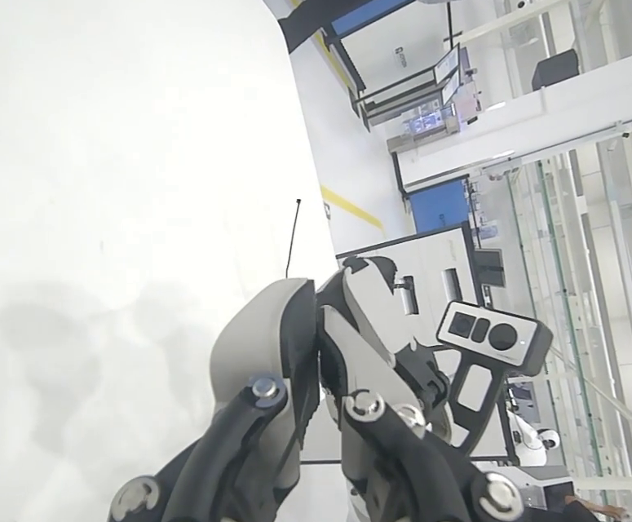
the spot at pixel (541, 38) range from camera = 4.39 metres.
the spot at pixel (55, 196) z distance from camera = 0.21 metres.
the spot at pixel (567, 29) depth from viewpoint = 4.30 metres.
